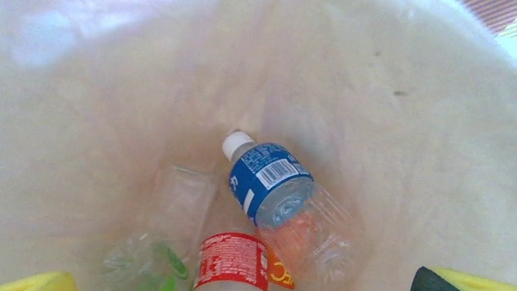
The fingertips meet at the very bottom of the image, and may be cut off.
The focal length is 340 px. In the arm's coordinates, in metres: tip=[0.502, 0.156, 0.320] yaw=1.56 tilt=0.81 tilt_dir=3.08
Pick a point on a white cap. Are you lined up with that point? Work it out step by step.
White cap: at (237, 137)
Spot straight below the gripper: (231, 284)
Error right in the image ≈ 0.006 m
Error up in the image ≈ 0.129 m
Image right, in the arm's axes = (cos(yaw), sin(yaw)) = (cos(1.56), sin(1.56)) = (0.011, 1.000)
Image up, in the arm's axes = (-sin(yaw), cos(yaw)) = (-1.000, 0.011)
Move = error right × image right + error up × image up = 0.006 × (0.011, 1.000) + 0.129 × (-1.000, 0.011) = (-0.129, 0.007) m
Goal = tip + move = (0.502, 0.156) + (-0.129, 0.007) = (0.373, 0.163) m
Distance to move = √((-0.129)² + 0.007²) = 0.129 m
Lined up (within 0.02 m)? 0.129 ≥ 0.02, so no
